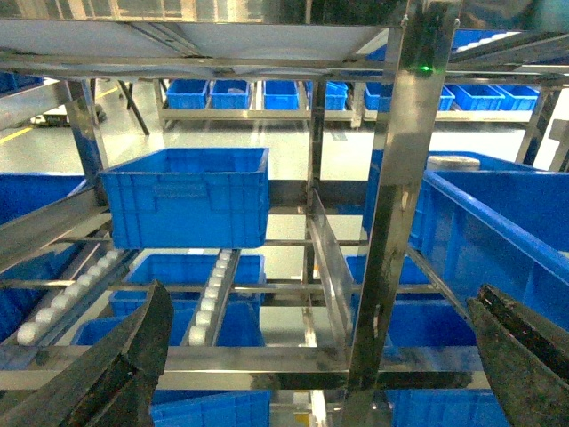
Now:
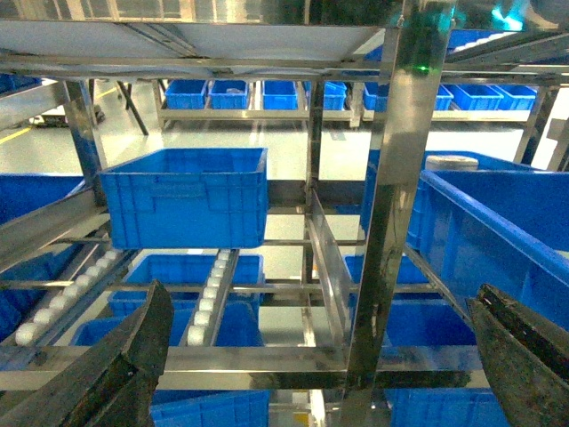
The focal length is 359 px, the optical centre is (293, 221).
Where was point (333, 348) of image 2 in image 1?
[335, 348]
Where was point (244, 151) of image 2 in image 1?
[246, 151]
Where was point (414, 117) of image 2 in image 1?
[418, 118]
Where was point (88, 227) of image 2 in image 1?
[89, 226]
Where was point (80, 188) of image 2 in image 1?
[81, 187]
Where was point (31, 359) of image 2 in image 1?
[32, 359]
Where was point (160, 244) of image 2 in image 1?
[161, 243]
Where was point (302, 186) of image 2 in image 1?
[303, 186]
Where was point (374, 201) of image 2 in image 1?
[377, 201]
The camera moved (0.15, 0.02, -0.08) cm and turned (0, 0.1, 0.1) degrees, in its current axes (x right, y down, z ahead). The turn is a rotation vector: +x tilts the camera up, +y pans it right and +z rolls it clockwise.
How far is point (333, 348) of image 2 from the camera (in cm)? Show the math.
Same point in image 1: (335, 348)
Lens distortion: small
Corrected for the turn = (335, 348) rotated by (0, -0.1, -0.1) degrees = (335, 348)
Disparity in x = 335 - 333 = 2 px, too small to triangulate
Estimated depth: about 47.1 cm
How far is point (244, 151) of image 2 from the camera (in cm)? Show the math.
Same point in image 1: (246, 151)
Lens distortion: small
Corrected for the turn = (246, 151) rotated by (0, -0.1, -0.1) degrees = (245, 151)
Disparity in x = 245 - 244 = 1 px, too small to triangulate
Estimated depth: about 108.1 cm
